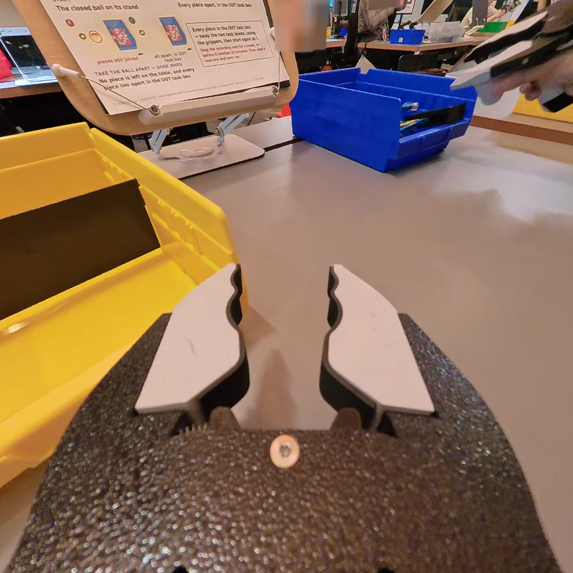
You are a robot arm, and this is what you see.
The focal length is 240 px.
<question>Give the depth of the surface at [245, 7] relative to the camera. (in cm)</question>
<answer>34.8</answer>
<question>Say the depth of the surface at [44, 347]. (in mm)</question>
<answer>194</answer>
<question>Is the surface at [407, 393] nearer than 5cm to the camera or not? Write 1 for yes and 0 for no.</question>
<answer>0</answer>
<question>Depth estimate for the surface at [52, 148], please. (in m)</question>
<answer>0.261</answer>
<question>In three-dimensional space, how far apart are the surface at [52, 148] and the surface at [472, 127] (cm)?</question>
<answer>79.2</answer>
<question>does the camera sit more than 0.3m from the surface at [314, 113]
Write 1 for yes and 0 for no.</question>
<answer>1</answer>
